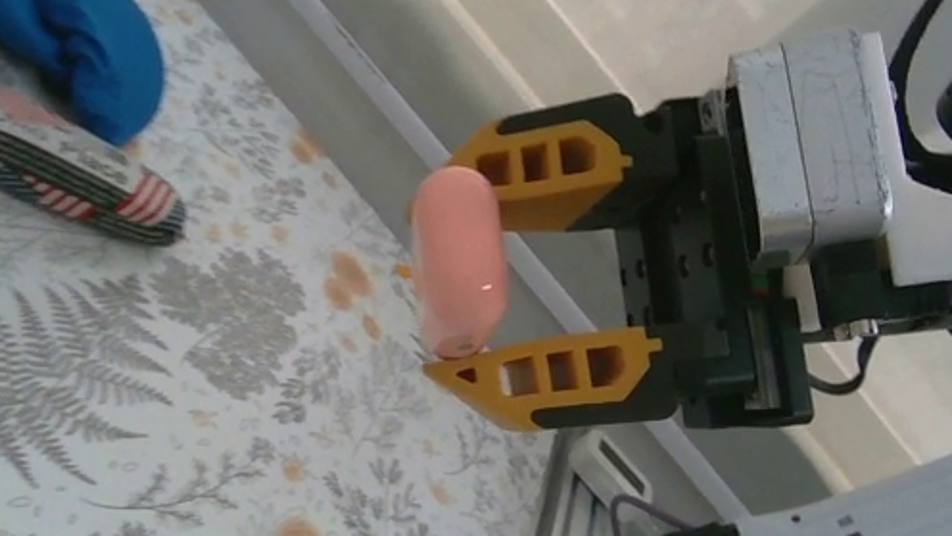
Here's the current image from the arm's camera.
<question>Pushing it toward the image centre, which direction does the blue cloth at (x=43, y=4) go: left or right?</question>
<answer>right</answer>
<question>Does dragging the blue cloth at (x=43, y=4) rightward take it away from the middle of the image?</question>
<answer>no</answer>
